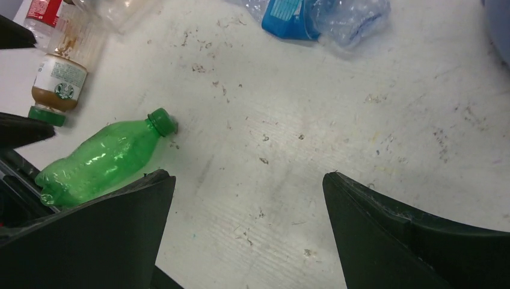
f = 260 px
**Question:** how far left or right do the fingers have to go to be in line with the green bottle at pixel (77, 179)
Report lengths in millimeters. Tell me briefly.
**Answer:** Roughly 186 mm to the left for the green bottle.

**Question:** How far does the red label sit to either side of the jaws in millimeters? Tell me briefly.
**Answer:** Close to 292 mm to the left.

**Question:** If the hand keeps moving straight where it points, how far until the fingertips are level with the red label in millimeters? Answer in a sentence.
**Answer:** I'd say 298 mm.

**Question:** What's the approach distance from the fingertips to the green bottle in millimeters? Tell me briefly.
**Answer:** Looks like 69 mm.

